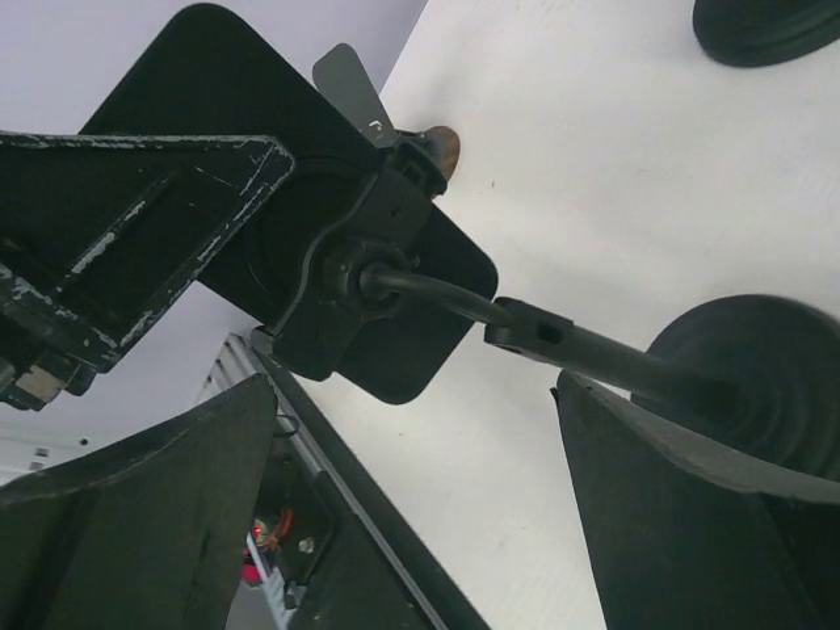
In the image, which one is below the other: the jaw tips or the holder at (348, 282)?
the jaw tips
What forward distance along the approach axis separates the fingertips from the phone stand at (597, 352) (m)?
0.037
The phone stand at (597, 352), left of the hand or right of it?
right
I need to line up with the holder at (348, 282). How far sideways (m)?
left 0.021
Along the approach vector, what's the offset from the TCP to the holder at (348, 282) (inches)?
1.2
